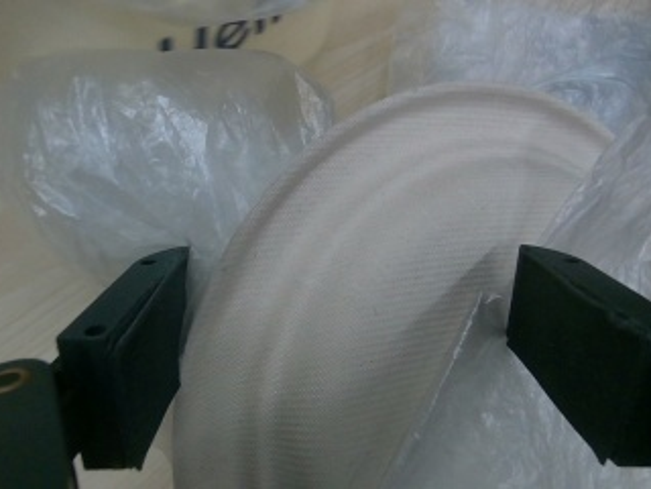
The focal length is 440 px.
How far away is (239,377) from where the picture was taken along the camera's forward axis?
0.088m

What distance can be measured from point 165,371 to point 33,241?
0.114 metres

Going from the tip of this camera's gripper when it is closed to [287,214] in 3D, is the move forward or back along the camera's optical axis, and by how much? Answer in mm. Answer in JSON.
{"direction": "back", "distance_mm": 22}

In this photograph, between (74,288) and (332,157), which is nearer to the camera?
(332,157)

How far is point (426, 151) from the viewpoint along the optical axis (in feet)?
0.335

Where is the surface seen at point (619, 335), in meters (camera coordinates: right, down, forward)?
(0.045, 0.014, 0.068)

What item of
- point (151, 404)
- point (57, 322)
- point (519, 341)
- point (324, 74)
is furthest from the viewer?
point (324, 74)

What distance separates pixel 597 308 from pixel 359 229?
0.046 m

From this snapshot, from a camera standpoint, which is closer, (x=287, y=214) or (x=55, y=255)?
(x=287, y=214)

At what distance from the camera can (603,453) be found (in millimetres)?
72

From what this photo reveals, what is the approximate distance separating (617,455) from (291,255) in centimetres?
6.5

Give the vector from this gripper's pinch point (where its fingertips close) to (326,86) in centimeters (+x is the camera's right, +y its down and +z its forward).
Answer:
(-0.8, -8.1, 9.3)

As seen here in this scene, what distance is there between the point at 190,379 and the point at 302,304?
0.088ft

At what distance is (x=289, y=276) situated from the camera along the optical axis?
0.298 feet

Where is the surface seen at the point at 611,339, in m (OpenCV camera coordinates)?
(0.045, 0.015, 0.070)

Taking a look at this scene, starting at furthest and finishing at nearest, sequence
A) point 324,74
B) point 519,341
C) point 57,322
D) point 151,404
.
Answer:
1. point 324,74
2. point 57,322
3. point 519,341
4. point 151,404

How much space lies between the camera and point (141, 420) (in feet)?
0.237

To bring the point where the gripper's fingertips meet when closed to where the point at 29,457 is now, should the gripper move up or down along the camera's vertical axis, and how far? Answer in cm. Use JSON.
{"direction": "down", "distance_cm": 1.6}

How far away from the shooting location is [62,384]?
65 mm

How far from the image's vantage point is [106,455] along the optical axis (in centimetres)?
6.8

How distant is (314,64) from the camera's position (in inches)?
8.24

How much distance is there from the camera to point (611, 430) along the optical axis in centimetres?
7.0

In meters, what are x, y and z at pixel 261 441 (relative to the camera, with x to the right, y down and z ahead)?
(-0.013, 0.040, 0.089)

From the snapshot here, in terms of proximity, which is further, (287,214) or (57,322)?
(57,322)

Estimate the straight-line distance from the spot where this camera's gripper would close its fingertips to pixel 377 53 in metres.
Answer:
0.147

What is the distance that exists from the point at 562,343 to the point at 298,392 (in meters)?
0.052

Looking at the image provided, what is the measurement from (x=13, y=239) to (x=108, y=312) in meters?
0.121
